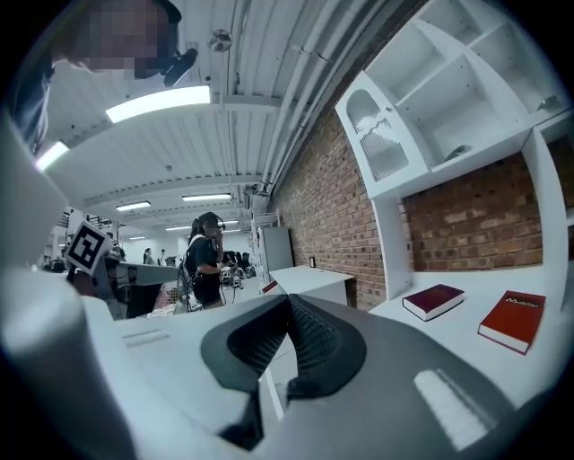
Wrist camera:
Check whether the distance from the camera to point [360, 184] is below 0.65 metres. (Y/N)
N
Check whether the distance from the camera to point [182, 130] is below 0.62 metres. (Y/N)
N
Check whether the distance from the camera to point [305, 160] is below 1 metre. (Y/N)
N
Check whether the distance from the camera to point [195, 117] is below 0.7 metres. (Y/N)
N
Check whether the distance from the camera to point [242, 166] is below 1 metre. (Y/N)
N
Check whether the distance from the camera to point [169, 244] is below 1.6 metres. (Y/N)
N
